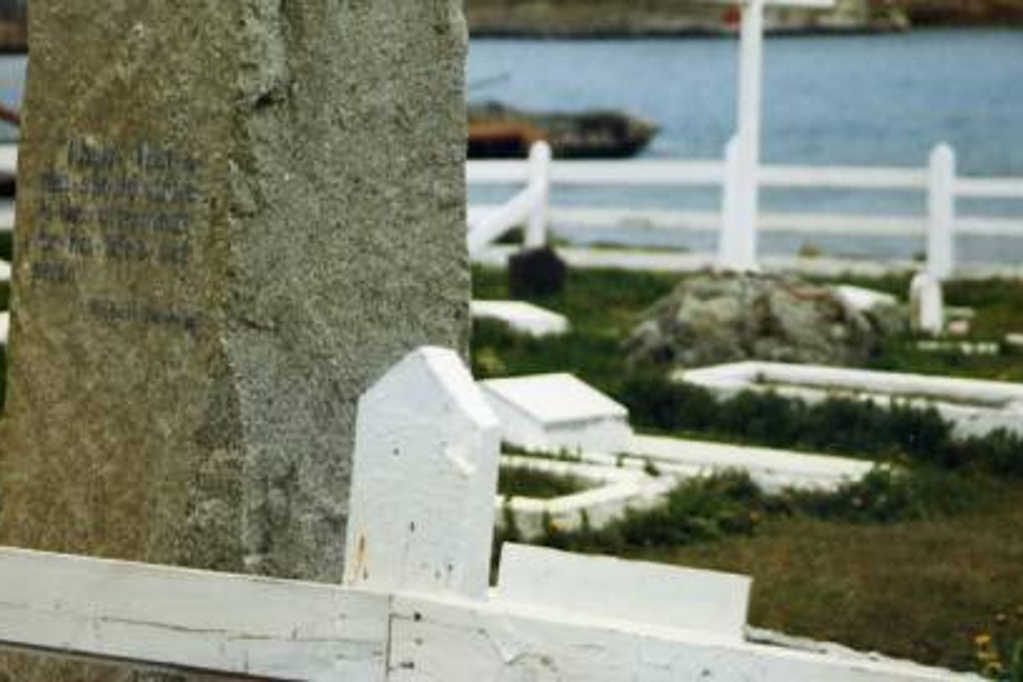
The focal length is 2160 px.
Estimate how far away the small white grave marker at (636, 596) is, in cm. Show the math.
Edge pixels: (496, 573), (749, 609)
Actual span across the line of sight ≈ 31.5 cm
Span in pixels = sqrt((749 - 496)^2 + (609 - 573)^2) = 256 px
Depth = focal length * actual span / span in pixels = 2160 * 31.5 / 256 = 265.8 cm
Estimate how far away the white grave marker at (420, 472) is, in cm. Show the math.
Edge pixels: (438, 346), (417, 592)
Actual span across the line of sight ≈ 28.9 cm
Span in pixels = sqrt((438 - 417)^2 + (592 - 346)^2) = 247 px
Depth = focal length * actual span / span in pixels = 2160 * 28.9 / 247 = 252.7 cm
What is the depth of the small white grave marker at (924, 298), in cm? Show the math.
Edge pixels: (924, 269), (929, 334)
Actual span across the line of sight ≈ 36.0 cm
Span in pixels = sqrt((929 - 924)^2 + (334 - 269)^2) = 65 px
Depth = focal length * actual span / span in pixels = 2160 * 36.0 / 65 = 1196.3 cm
